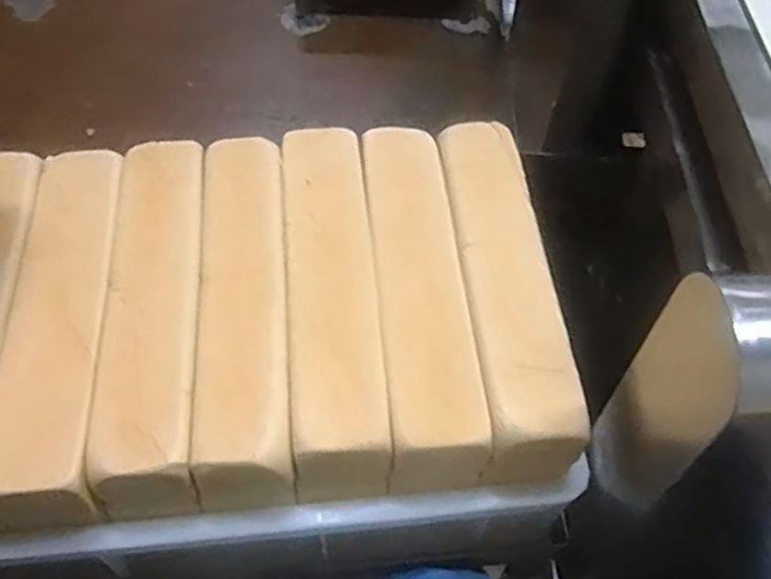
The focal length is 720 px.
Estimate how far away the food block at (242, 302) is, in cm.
65.1
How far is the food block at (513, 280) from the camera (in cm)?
66.6
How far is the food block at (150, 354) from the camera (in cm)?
64.2
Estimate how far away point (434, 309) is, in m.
0.623
